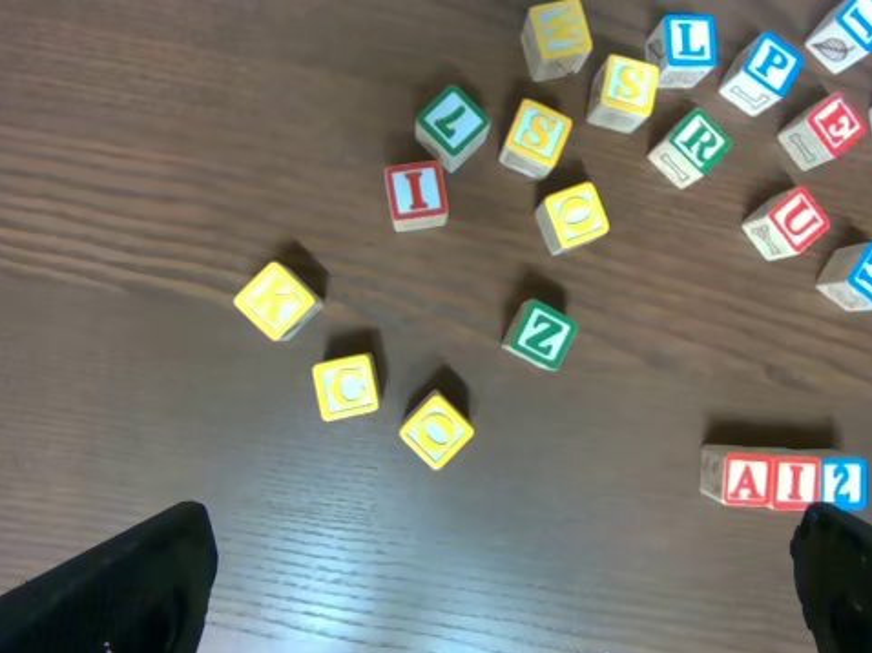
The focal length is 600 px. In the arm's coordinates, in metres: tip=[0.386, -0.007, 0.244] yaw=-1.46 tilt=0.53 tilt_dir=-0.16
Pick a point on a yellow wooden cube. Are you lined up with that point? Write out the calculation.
Yellow wooden cube: at (435, 431)
Going straight down, the gripper lands at: (432, 412)
Gap right in the picture ≈ 0.001 m
Gap up in the picture ≈ -0.010 m
Picture right, in the arm's axes = (cos(yaw), sin(yaw)) = (cos(-1.46), sin(-1.46)) = (0.111, -0.994)
Picture up, in the arm's axes = (-sin(yaw), cos(yaw)) = (0.994, 0.111)
Move = gap right * picture right + gap up * picture up = 0.001 * (0.111, -0.994) + (-0.010) * (0.994, 0.111) = (-0.010, -0.002) m
Target = tip + move = (0.386, -0.007) + (-0.010, -0.002) = (0.376, -0.009) m
Distance to move = sqrt((-0.010)^2 + (-0.002)^2) = 0.010 m
Lined up (within 0.02 m)? 0.010 < 0.02, so yes
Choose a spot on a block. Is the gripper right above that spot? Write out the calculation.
Block: at (278, 301)
Going straight down, the gripper lands at: (432, 412)
Gap right in the picture ≈ -0.080 m
Gap up in the picture ≈ 0.057 m
Picture right, in the arm's axes = (cos(yaw), sin(yaw)) = (cos(-1.46), sin(-1.46)) = (0.111, -0.994)
Picture up, in the arm's axes = (-sin(yaw), cos(yaw)) = (0.994, 0.111)
Move = gap right * picture right + gap up * picture up = -0.080 * (0.111, -0.994) + 0.057 * (0.994, 0.111) = (0.048, 0.086) m
Target = tip + move = (0.386, -0.007) + (0.048, 0.086) = (0.434, 0.079) m
Distance to move = sqrt(0.048^2 + 0.086^2) = 0.098 m
Lined up (within 0.02 m)? 0.098 >= 0.02, so no
